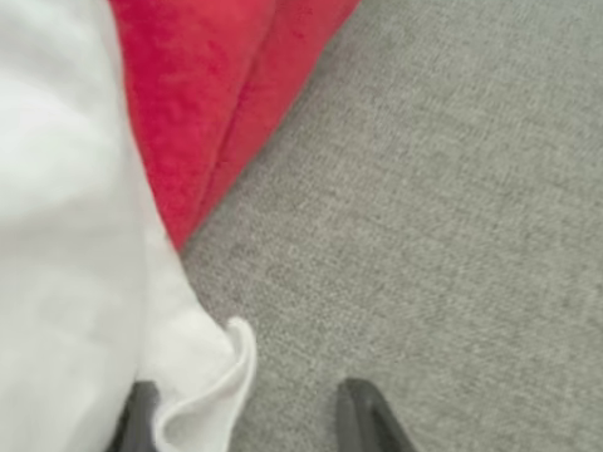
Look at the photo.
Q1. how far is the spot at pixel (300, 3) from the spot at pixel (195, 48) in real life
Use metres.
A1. ~0.029 m.

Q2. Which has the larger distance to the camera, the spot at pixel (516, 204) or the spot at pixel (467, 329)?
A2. The spot at pixel (516, 204).

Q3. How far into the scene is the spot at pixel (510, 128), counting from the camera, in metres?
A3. ~0.152 m.

